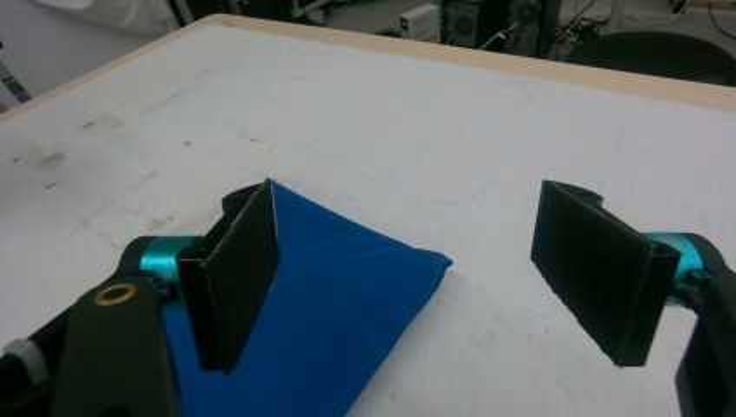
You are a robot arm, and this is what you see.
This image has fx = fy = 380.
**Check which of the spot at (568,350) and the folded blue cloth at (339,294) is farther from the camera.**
The folded blue cloth at (339,294)

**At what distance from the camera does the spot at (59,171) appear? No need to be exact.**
39 cm

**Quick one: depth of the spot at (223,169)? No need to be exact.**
35 cm

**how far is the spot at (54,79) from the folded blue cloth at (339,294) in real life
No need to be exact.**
196 cm

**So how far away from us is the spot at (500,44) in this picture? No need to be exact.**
156 cm

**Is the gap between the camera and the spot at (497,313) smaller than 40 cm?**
Yes

